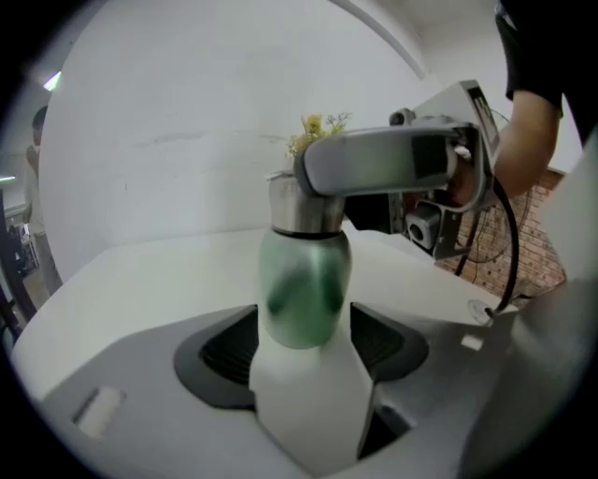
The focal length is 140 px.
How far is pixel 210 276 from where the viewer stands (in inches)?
8.33

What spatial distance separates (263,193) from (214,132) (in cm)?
23.4

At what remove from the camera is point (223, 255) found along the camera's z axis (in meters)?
0.278

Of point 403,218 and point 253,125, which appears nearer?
point 403,218

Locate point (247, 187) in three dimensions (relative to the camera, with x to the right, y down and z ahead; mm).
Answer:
(-162, -157, 401)

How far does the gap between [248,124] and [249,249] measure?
0.362 m

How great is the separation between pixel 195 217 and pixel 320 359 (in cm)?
45.1

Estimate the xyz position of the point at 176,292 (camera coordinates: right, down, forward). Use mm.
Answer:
(-186, 80, 164)

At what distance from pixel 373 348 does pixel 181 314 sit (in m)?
0.203

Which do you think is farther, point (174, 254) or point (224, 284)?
point (174, 254)

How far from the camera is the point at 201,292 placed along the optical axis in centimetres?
17.4

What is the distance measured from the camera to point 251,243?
0.342m

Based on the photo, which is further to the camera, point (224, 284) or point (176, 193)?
point (176, 193)

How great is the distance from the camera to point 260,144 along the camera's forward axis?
14.65 inches

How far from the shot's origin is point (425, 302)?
154 mm

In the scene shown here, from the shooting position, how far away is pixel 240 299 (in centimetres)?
17.2

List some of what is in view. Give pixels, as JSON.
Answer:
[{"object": "cup", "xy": [304, 285]}]

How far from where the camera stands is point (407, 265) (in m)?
0.259
